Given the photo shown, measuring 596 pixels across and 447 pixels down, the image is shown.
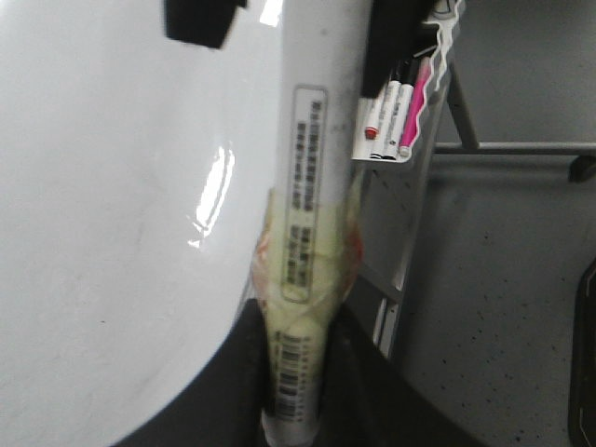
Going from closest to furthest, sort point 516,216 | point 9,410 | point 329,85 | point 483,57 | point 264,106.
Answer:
point 329,85 < point 9,410 < point 264,106 < point 516,216 < point 483,57

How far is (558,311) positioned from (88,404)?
0.979 m

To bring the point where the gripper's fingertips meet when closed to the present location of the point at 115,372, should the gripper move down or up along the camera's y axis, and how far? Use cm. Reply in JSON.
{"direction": "down", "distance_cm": 7.9}

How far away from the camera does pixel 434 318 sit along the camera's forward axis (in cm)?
107.8

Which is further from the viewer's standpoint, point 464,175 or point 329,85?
point 464,175

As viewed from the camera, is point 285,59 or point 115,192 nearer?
point 285,59

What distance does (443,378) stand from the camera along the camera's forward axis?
1.009 m

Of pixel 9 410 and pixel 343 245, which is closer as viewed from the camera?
pixel 343 245

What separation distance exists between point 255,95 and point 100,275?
184 mm

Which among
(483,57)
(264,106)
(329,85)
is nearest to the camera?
(329,85)

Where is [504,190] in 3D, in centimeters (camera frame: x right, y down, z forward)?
(52.4, -3.7, 117.7)

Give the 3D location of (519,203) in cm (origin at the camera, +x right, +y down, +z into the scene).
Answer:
(54.8, -0.4, 114.8)

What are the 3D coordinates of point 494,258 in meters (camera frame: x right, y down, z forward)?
(0.463, 0.127, 1.095)

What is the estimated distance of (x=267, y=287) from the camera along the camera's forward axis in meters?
0.091

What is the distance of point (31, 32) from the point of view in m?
0.330

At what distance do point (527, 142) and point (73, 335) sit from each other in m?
1.157

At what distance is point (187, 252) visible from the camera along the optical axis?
33.9 cm

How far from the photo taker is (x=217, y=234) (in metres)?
0.349

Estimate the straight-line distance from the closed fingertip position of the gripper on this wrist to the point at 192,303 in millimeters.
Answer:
234

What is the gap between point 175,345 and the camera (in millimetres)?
325

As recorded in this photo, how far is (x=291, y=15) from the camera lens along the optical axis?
7.4 centimetres

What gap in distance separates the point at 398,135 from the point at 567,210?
2.570ft

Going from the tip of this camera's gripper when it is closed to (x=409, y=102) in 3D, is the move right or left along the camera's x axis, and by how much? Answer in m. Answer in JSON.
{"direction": "right", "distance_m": 0.132}

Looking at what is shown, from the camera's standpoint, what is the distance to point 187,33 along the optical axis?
14.1 centimetres

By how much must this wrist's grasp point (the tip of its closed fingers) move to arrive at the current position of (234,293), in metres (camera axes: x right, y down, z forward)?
(-0.048, 0.034, 0.229)

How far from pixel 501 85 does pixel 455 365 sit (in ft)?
2.557

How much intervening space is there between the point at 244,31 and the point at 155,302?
231 millimetres
